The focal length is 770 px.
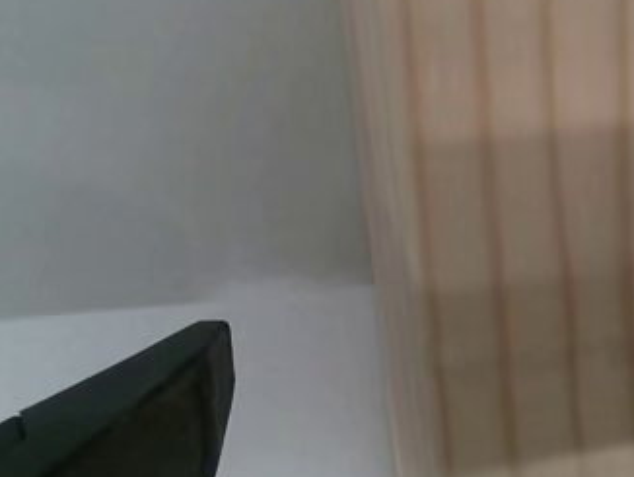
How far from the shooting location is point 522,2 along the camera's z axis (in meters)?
0.06

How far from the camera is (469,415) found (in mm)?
68

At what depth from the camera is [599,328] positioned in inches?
2.64

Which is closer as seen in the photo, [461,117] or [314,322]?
[461,117]

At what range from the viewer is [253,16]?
130mm

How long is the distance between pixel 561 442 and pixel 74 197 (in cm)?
9.5

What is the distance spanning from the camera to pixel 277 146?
133 mm

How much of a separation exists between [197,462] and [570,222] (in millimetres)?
58

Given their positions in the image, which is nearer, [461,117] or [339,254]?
[461,117]

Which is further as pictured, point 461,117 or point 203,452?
point 203,452

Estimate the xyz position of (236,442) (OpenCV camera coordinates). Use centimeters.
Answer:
(-1.4, 3.7, 14.2)

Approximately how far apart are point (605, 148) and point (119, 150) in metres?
0.09

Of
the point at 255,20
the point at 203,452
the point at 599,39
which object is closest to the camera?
the point at 599,39

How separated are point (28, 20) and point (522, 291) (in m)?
0.10

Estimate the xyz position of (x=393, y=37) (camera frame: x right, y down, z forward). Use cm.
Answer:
(0.6, -1.7, 6.3)

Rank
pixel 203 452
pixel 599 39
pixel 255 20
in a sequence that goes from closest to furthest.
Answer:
pixel 599 39
pixel 203 452
pixel 255 20

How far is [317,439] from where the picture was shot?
14.1 cm

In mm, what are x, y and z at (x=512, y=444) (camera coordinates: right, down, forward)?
(18, 19, 68)

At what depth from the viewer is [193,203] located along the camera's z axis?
5.32 inches

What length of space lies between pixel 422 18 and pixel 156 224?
0.273 feet

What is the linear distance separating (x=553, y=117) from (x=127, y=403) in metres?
0.05

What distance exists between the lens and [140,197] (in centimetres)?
13.5

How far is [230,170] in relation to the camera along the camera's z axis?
0.440 feet
